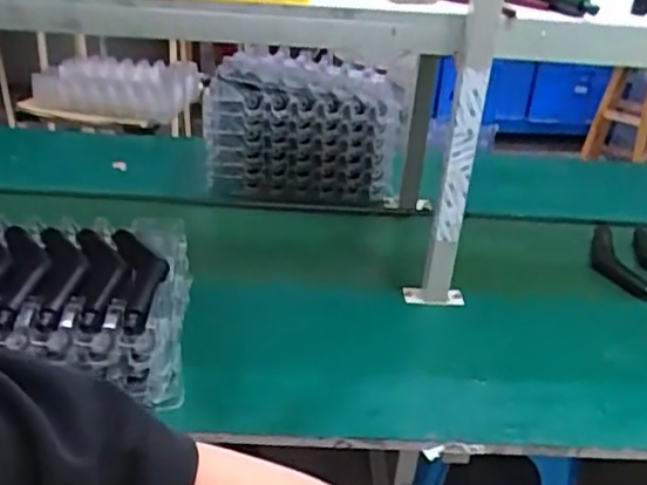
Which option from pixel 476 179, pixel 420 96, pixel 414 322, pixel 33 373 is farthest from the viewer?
pixel 476 179

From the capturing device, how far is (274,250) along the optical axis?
4.232ft

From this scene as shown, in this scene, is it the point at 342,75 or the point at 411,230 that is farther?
the point at 342,75

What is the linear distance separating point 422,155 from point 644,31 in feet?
1.573

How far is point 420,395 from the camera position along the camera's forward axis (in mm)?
1024

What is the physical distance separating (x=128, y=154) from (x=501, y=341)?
862 millimetres

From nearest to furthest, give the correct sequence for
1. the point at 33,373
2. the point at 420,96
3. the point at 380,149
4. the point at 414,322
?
the point at 33,373 < the point at 414,322 < the point at 420,96 < the point at 380,149

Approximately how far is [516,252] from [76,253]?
808mm

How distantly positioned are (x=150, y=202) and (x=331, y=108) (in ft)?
1.319

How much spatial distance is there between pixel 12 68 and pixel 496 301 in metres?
1.992

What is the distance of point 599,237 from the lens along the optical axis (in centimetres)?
137.8

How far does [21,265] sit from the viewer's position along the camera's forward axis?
939 millimetres

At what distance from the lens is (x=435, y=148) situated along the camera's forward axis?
4.488ft

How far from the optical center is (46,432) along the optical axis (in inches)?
8.77

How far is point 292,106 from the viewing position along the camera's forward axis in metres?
1.382

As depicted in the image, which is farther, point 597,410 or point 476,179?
point 476,179

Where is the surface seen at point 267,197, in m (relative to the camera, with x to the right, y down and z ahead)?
(-0.107, -0.087, 1.368)

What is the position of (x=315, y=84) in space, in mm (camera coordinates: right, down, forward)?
(-15, -318, 1432)

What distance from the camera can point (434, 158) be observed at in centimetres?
136.2

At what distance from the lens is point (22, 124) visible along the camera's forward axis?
5.550 ft

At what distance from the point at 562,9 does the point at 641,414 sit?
1.919ft

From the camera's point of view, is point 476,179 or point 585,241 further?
point 476,179

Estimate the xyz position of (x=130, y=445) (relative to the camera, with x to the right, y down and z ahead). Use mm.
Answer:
(-66, 69, 241)
